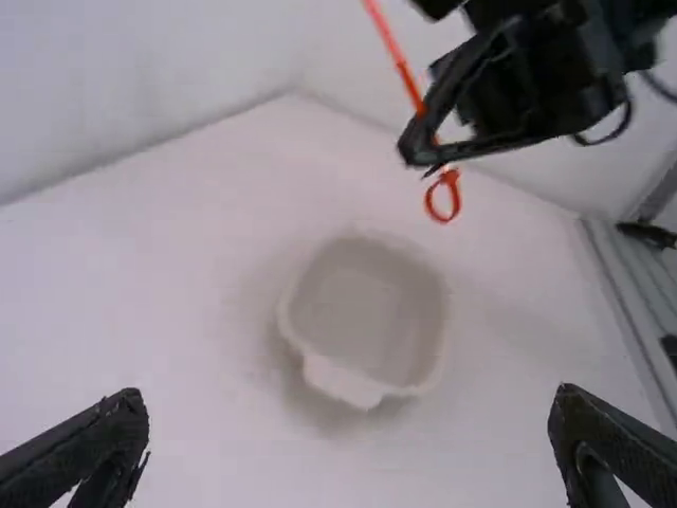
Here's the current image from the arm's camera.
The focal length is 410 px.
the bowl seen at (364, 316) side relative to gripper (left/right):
right
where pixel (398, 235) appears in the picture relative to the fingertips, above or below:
above
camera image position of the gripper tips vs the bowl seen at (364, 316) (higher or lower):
lower
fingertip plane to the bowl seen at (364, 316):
27 centimetres
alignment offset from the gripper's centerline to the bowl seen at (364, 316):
2 centimetres right; 16 centimetres down
